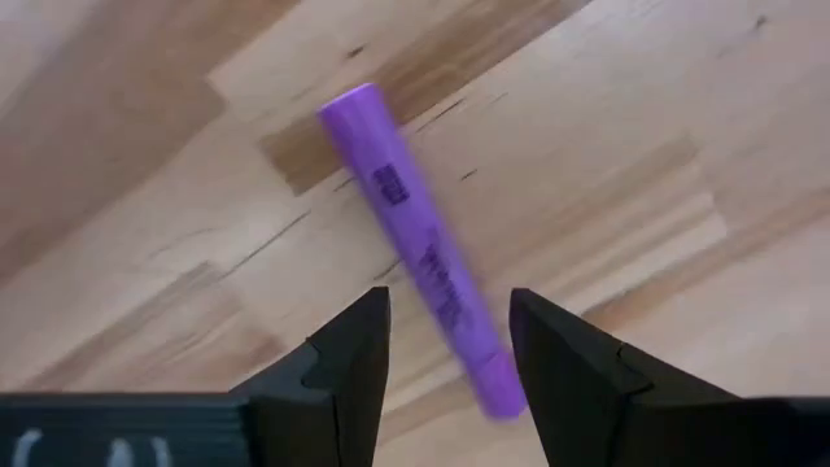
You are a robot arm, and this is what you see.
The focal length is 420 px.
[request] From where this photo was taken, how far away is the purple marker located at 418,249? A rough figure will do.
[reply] About 0.12 meters
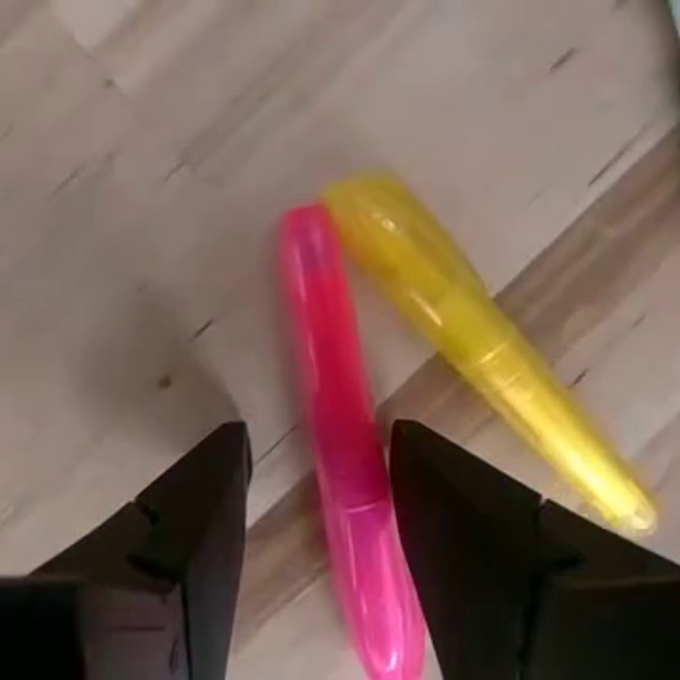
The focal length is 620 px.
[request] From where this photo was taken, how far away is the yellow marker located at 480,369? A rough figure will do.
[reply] About 0.11 meters
